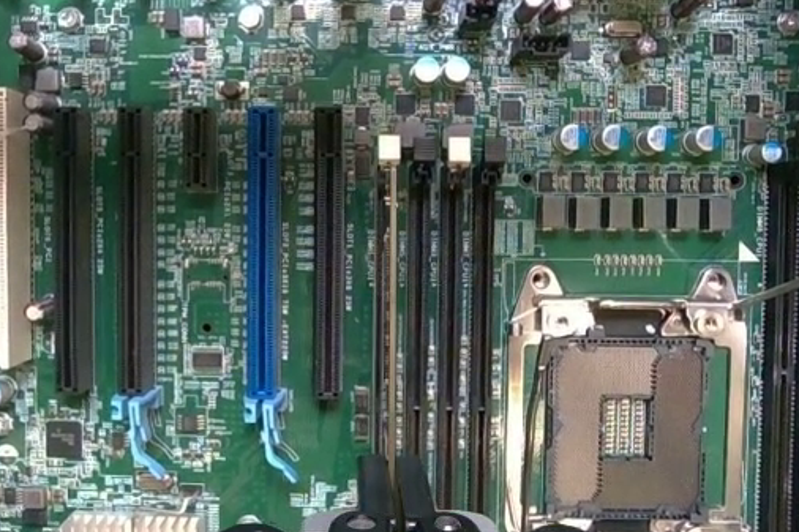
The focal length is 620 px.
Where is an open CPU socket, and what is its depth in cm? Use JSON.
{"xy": [626, 406], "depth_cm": 19.9}
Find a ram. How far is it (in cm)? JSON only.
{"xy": [389, 327], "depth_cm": 19.7}
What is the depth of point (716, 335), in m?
0.197
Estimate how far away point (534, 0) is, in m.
0.186
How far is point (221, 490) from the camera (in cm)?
20.4
